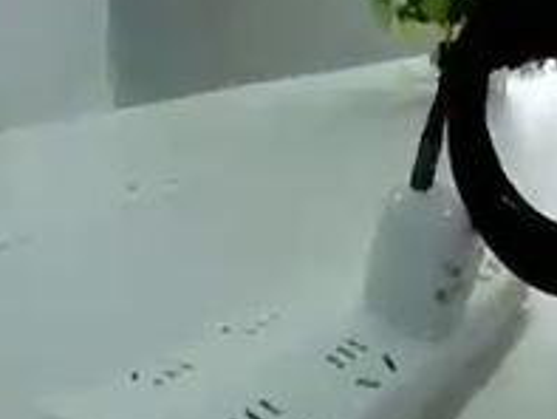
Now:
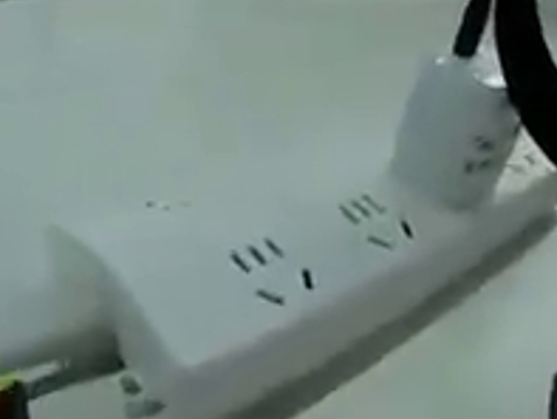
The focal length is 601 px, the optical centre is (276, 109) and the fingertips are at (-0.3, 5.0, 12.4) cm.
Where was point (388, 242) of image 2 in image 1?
[375, 380]
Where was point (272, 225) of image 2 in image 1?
[265, 385]
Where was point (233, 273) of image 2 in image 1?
out of view
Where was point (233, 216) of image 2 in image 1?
[225, 382]
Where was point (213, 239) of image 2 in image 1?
[211, 409]
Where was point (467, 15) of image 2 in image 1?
[421, 149]
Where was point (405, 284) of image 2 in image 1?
[395, 416]
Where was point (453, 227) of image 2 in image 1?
[433, 353]
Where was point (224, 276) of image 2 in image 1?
out of view
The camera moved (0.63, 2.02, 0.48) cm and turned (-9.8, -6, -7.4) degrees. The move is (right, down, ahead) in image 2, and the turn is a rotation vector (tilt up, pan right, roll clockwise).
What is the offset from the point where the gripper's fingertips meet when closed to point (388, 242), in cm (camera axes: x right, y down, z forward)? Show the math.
Same point in image 1: (375, 380)
Lens distortion: too large to triangulate
Depth ≈ 19.0 cm
Right of the camera ≈ 3.7 cm
Down from the camera ≈ 4.3 cm
From the fingertips = (right, down, depth) − fingertips = (3.7, 4.3, 19.0) − (-0.3, 5.0, 12.4) = (4.0, -0.7, 6.6) cm
Between the fingers? no
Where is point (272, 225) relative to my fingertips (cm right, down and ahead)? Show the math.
Same point in image 1: (265, 385)
Lens distortion: too large to triangulate
Depth ≈ 18.9 cm
Right of the camera = (x − centre x) × depth / focal length = (272 − 276) × 18.9 / 601 = -0.1 cm
Down from the camera = (y − centre y) × depth / focal length = (225 − 109) × 18.9 / 601 = 3.6 cm
From the fingertips = (right, down, depth) − fingertips = (-0.1, 3.6, 18.9) − (-0.3, 5.0, 12.4) = (0.2, -1.4, 6.5) cm
Between the fingers? no
